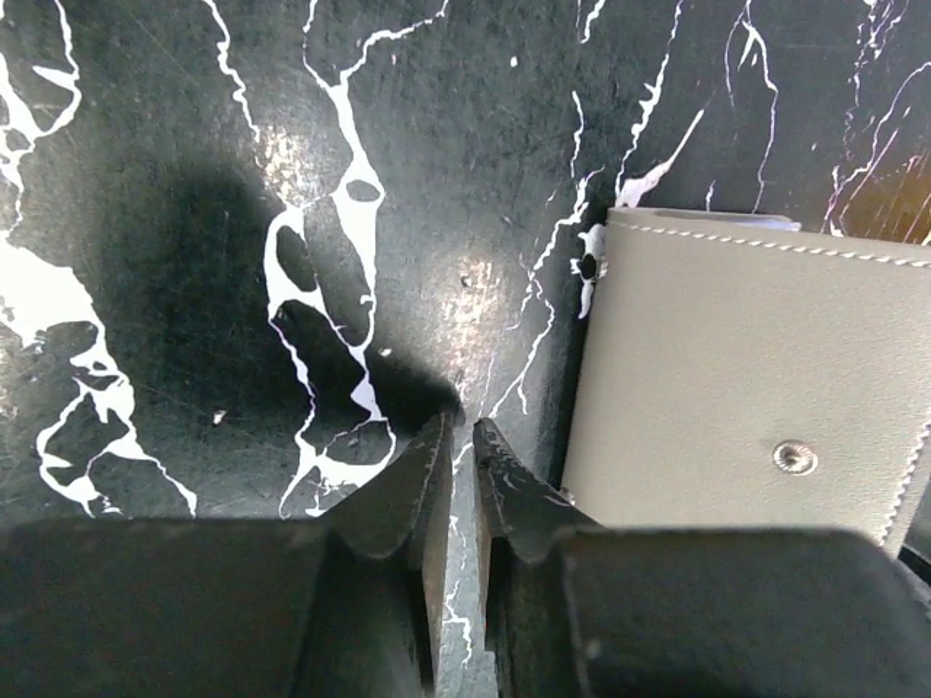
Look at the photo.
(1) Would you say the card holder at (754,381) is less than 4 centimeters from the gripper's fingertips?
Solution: no
